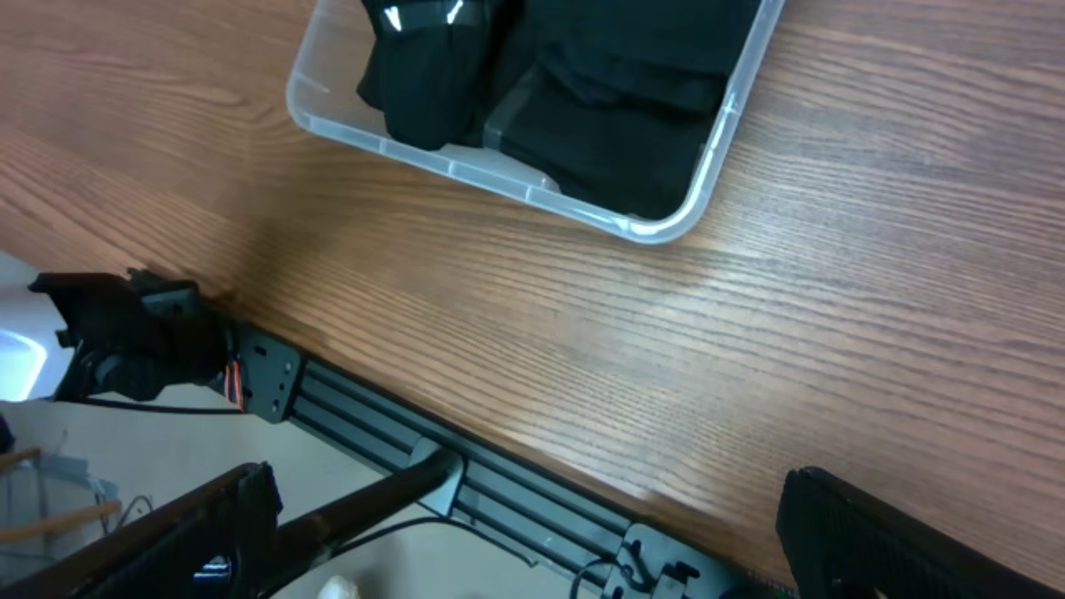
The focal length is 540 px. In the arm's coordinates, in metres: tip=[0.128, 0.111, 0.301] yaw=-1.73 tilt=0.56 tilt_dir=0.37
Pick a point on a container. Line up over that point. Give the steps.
Container: at (330, 110)
Going straight down, the gripper lands at: (660, 365)
Error right in the picture ≈ -0.210 m
Error up in the picture ≈ 0.174 m
Picture right, in the arm's axes = (cos(yaw), sin(yaw)) = (cos(-1.73), sin(-1.73)) = (-0.159, -0.987)
Picture up, in the arm's axes = (-sin(yaw), cos(yaw)) = (0.987, -0.159)
Move = error right · picture right + error up · picture up = -0.210 · (-0.159, -0.987) + 0.174 · (0.987, -0.159) = (0.205, 0.180) m
Target = tip + move = (0.128, 0.111) + (0.205, 0.180) = (0.333, 0.291) m
Length of the move = √(0.205² + 0.180²) = 0.273 m
Lined up before moving (within 0.02 m)? 0.273 ≥ 0.02, so no
